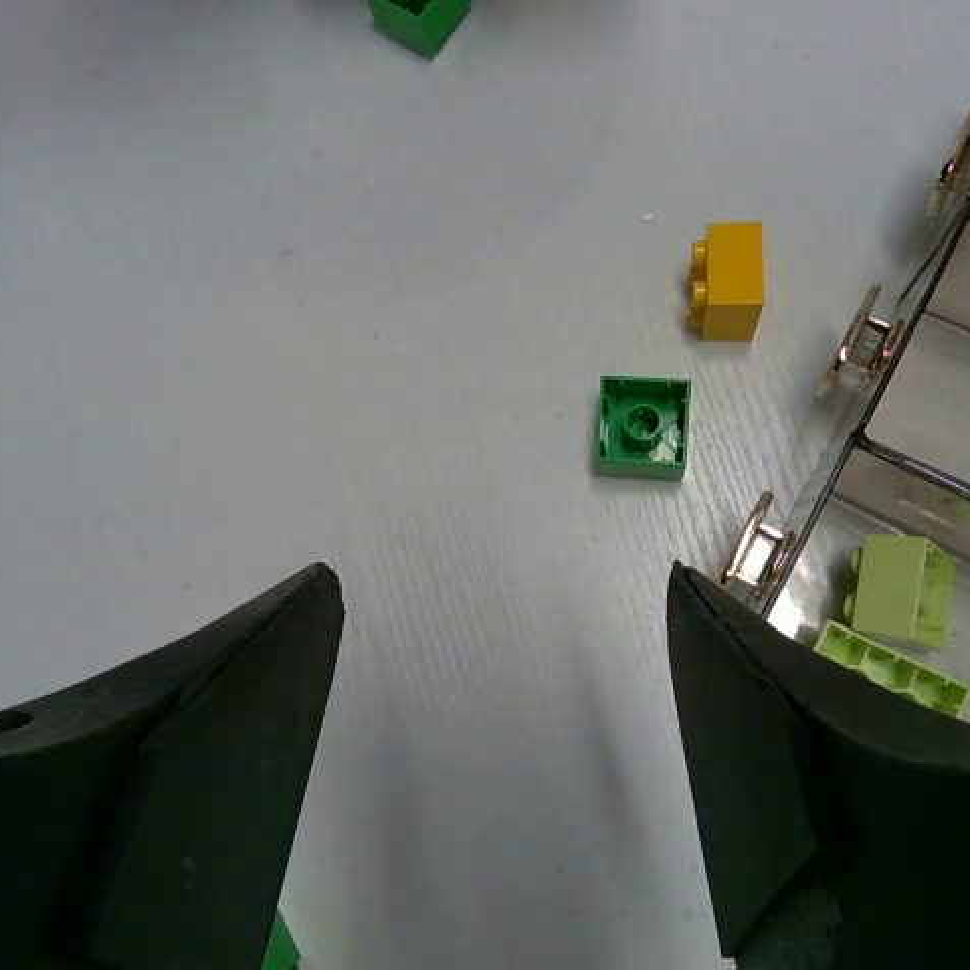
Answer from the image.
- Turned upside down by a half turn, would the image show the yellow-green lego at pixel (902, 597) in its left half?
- Yes.
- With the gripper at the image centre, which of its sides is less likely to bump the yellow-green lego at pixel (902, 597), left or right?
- Left.
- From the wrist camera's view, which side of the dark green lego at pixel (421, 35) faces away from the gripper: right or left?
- Left.
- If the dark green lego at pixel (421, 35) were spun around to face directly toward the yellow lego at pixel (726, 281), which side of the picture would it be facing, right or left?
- Right.
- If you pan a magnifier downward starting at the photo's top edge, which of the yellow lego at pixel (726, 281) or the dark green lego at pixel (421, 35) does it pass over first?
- The dark green lego.
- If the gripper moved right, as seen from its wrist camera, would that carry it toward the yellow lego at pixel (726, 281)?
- Yes.
